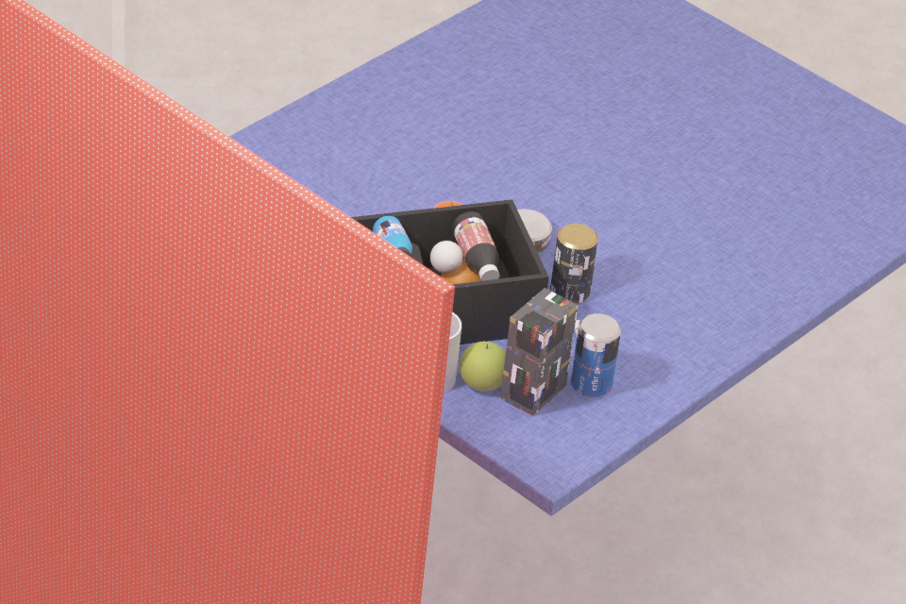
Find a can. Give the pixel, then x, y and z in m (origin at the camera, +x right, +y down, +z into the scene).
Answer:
[574,262], at (0.194, -0.063, 4.497)

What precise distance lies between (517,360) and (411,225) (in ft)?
1.155

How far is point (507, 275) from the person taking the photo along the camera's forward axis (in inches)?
180.99

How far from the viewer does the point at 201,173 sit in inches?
153.19

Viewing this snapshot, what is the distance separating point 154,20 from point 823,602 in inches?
86.83

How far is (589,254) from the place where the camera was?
176.88 inches

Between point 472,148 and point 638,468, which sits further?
point 638,468

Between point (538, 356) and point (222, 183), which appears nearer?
point (222, 183)

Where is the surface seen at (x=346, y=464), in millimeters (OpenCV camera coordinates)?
(-149, 229, 3956)

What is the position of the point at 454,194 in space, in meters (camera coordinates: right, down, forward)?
(0.002, -0.181, 4.754)

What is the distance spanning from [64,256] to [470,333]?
2.160ft

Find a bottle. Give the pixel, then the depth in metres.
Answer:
(477, 245), 4.455 metres

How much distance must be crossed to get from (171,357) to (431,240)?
0.584m

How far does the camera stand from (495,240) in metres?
4.596

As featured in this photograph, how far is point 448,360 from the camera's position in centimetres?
432.6

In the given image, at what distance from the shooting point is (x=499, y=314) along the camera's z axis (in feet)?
14.568

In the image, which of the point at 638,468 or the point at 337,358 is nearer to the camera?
the point at 337,358

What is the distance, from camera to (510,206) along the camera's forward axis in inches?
179.02

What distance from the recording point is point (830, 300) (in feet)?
15.160
